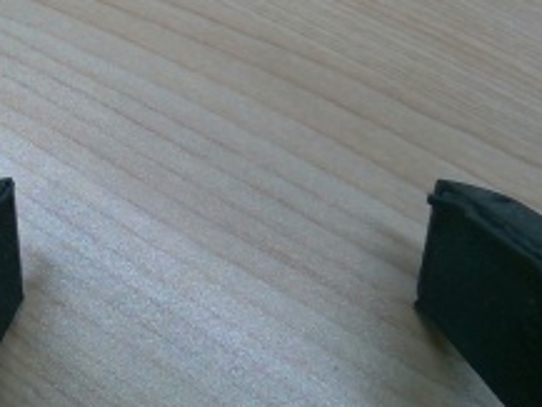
What's the depth to point (243, 293)? Give it in metres. Answer in a sentence.
The camera sees point (243, 293) at a depth of 0.105 m.
What distance separates point (398, 193) from the camera? Give it in metres. Answer in a sentence.
The range from the camera to point (398, 193) is 0.120 m.
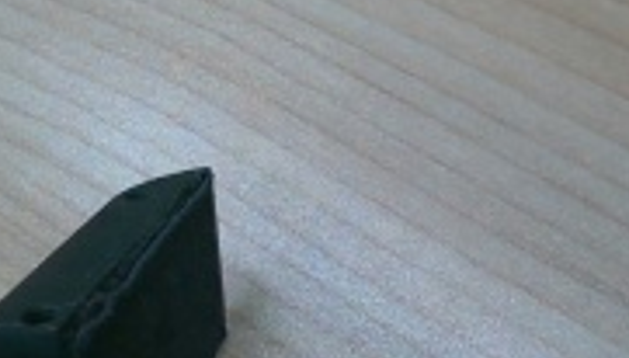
What's the depth to point (29, 22)? Give it in metres. Answer in a sentence.
The camera sees point (29, 22) at a depth of 0.139 m.
What distance separates point (557, 67) from the camera? Give it in metres. Answer in a sentence.
The range from the camera to point (557, 67) is 0.119 m.
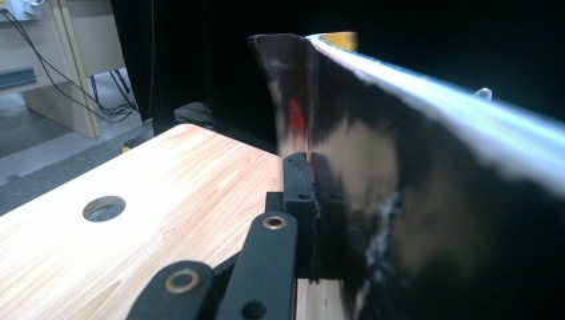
What's the depth to point (127, 32)? Give it in metres. Answer in a sentence.
The camera sees point (127, 32) at a depth of 1.212 m.
What distance separates point (27, 126) from the camera? Give it in metres. Answer in a sentence.
The range from the camera to point (27, 126) is 1.595 m.
